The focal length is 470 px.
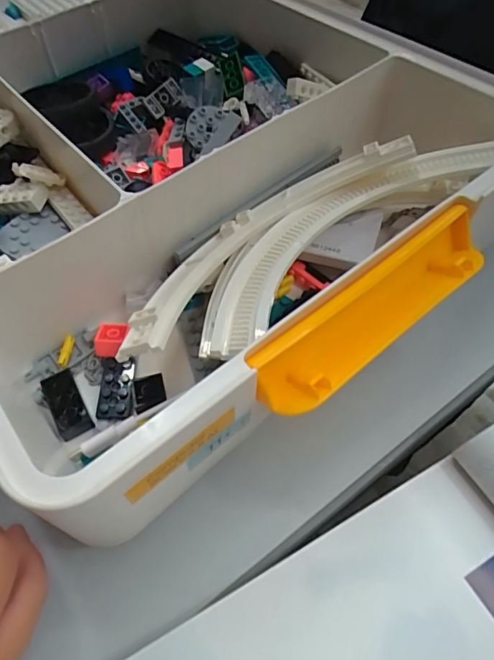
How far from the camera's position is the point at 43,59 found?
1.090 feet

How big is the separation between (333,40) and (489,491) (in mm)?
281

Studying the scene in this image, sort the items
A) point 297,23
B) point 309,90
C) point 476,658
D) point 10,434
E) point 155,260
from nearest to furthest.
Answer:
point 10,434
point 476,658
point 155,260
point 309,90
point 297,23

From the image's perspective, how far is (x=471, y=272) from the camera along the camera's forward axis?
0.213 metres

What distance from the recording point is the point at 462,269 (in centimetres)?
21.0

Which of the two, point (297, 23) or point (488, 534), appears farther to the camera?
point (297, 23)

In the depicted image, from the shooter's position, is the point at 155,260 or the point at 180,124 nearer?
the point at 155,260

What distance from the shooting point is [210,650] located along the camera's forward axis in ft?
0.605

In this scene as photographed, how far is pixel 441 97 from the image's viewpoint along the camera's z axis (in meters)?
0.273

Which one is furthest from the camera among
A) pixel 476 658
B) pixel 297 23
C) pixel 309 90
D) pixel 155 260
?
pixel 297 23

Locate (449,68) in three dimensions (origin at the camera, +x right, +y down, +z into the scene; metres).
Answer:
(0.114, -0.148, 0.270)

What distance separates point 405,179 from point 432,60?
0.078 metres

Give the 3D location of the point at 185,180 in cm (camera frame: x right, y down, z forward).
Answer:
(-3.1, -7.5, 22.7)

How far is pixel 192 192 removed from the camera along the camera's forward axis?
0.774 feet

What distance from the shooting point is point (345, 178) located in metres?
0.256

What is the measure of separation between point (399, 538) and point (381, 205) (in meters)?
0.175

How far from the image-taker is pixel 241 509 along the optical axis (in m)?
0.217

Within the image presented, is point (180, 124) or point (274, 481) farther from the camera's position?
point (180, 124)

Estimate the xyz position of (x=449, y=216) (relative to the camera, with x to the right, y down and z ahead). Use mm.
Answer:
(88, -51, 214)

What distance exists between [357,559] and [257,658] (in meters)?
0.053

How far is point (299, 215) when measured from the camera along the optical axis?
0.251 m

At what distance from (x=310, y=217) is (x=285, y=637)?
187 mm
